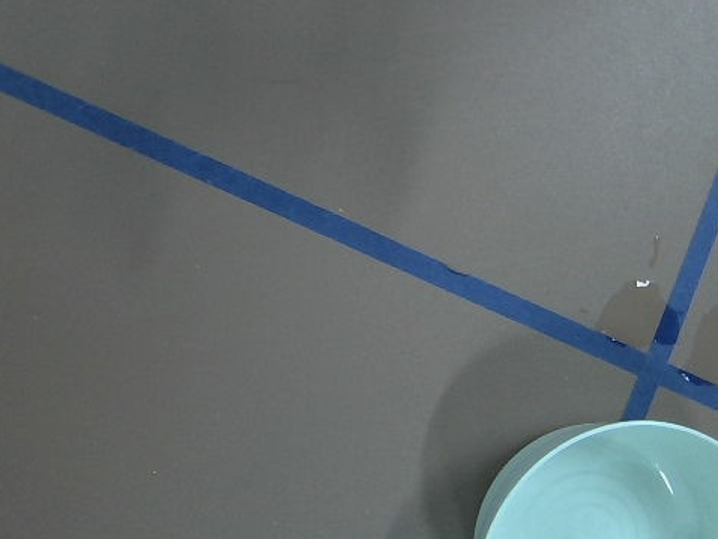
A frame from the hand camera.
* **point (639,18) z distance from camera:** 0.29 meters
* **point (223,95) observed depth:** 0.28 meters
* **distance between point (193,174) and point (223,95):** 0.03 meters
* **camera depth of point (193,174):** 0.28 meters
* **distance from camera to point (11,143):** 0.27 meters
